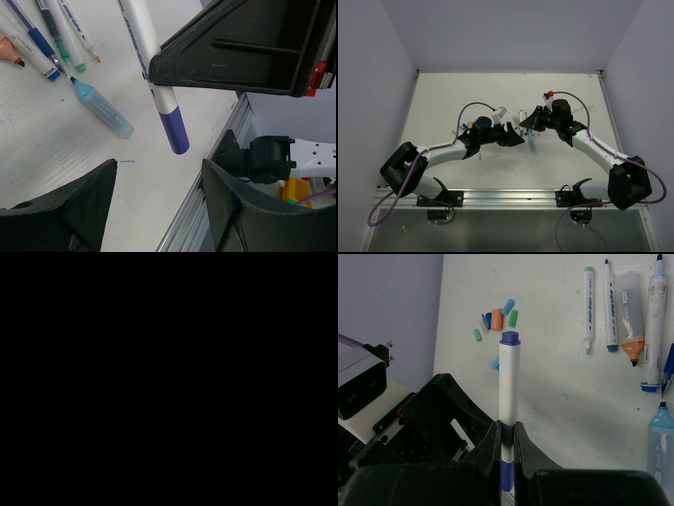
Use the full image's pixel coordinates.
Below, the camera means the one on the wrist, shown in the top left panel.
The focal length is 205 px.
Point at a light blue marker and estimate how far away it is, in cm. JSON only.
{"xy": [102, 108], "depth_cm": 25.3}
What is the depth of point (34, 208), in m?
0.067
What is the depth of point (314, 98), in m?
0.581
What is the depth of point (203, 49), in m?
0.103
